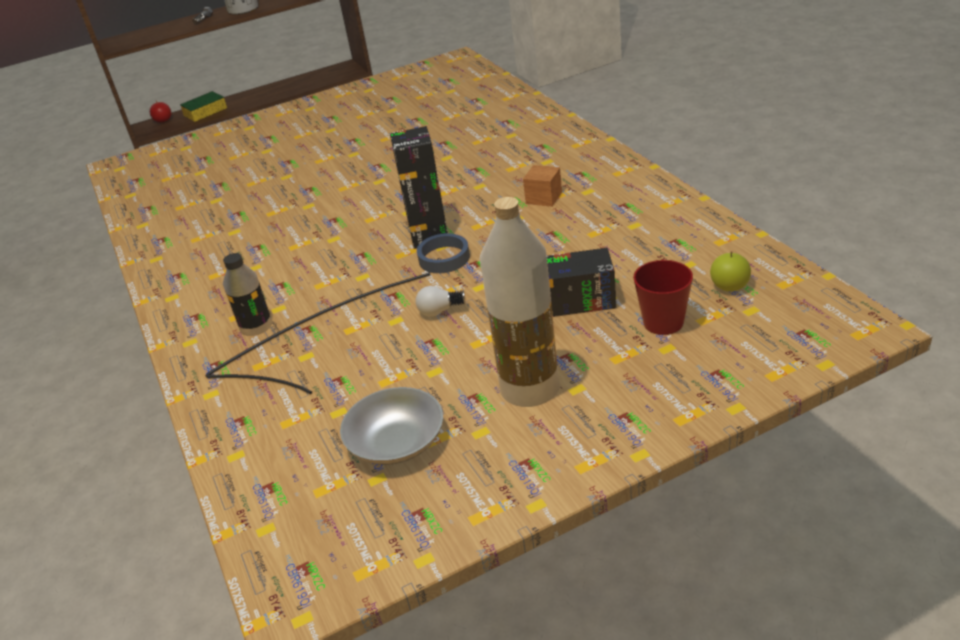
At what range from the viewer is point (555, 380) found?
130.2 cm

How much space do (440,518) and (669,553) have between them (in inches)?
34.99

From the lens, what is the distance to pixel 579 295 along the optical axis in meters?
1.44

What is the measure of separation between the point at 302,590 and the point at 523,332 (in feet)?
1.41

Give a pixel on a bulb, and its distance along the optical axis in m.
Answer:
(437, 300), 1.475 m

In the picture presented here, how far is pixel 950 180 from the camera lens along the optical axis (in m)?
2.88

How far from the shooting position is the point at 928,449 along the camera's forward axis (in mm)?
2024

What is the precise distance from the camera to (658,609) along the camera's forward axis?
70.54 inches

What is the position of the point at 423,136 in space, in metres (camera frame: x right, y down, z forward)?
(-0.098, -0.319, 1.583)

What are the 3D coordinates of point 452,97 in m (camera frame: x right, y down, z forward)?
(-0.067, -0.538, 2.203)

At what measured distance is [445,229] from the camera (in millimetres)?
1665

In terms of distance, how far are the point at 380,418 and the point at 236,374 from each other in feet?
0.92

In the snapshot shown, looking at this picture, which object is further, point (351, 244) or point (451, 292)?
point (351, 244)

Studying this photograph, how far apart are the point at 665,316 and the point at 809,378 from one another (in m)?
0.22

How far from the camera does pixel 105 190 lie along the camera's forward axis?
6.698 feet

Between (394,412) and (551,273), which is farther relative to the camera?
(551,273)

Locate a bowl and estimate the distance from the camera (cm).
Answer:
[391,425], 130.3 cm

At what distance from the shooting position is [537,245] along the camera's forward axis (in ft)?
3.86

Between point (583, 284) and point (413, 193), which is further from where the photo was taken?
point (413, 193)
